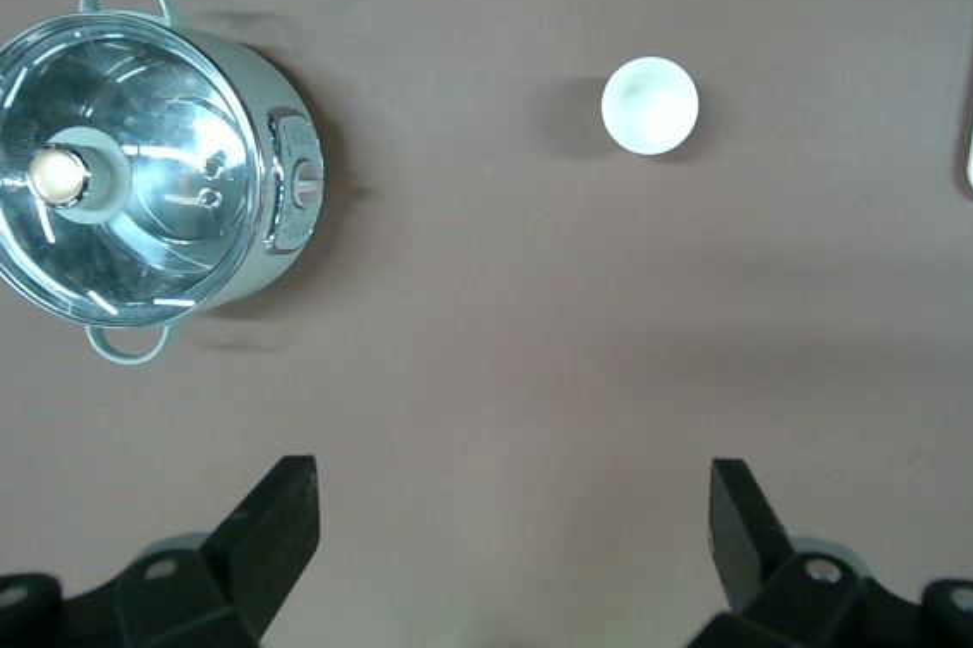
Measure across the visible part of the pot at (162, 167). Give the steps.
Physical size ≈ 25.8 cm
Opposite edges: (35, 301), (232, 43)
Apparent size = √((232 − 35)² + (301 − 43)²) = 325 px
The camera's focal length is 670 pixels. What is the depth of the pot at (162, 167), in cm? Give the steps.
Depth = focal length × physical size ÷ apparent size = 670 × 25.8 ÷ 325 = 53.2 cm
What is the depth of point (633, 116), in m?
0.54
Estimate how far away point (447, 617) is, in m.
0.69
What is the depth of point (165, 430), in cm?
67.3
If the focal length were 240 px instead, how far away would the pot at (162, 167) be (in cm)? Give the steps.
Depth = focal length × physical size ÷ apparent size = 240 × 25.8 ÷ 325 = 19.1 cm
